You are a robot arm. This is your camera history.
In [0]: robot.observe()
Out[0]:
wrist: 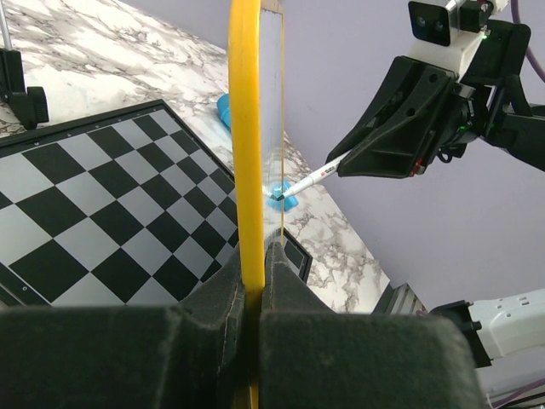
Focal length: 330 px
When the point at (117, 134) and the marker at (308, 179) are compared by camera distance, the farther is the point at (117, 134).
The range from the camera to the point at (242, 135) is 3.0 in.
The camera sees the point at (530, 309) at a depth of 16.2 in.
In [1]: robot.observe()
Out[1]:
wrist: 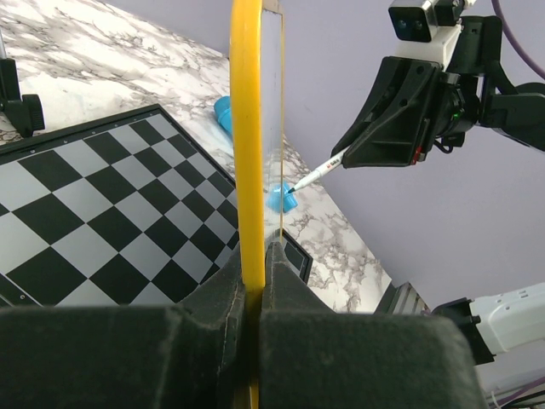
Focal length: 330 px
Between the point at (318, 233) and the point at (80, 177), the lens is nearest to the point at (80, 177).
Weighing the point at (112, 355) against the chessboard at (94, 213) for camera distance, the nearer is the point at (112, 355).
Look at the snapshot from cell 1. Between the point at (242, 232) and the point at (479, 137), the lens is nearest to the point at (242, 232).
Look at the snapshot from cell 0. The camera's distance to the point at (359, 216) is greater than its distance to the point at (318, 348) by 30.9 in.
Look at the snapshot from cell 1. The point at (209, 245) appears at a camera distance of 14.1 in.
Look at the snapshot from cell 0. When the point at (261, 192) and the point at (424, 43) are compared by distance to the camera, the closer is the point at (261, 192).
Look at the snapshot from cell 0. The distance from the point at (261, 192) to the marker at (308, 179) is 8.0 in.
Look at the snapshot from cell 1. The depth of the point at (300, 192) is 26.8 in.
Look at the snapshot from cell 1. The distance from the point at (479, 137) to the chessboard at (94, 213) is 27.8 in.
